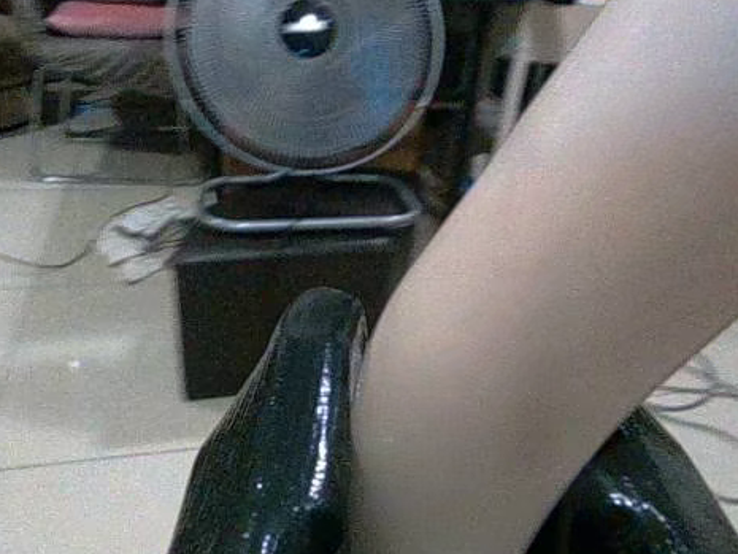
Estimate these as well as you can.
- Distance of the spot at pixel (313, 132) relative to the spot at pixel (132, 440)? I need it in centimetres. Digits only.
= 56.7
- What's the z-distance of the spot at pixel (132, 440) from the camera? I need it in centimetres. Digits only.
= 102.4
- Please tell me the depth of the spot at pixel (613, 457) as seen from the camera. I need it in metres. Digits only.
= 0.060
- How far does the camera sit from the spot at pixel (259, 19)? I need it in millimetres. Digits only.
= 964
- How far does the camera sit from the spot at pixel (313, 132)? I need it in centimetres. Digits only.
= 101.6
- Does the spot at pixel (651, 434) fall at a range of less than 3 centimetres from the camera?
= no
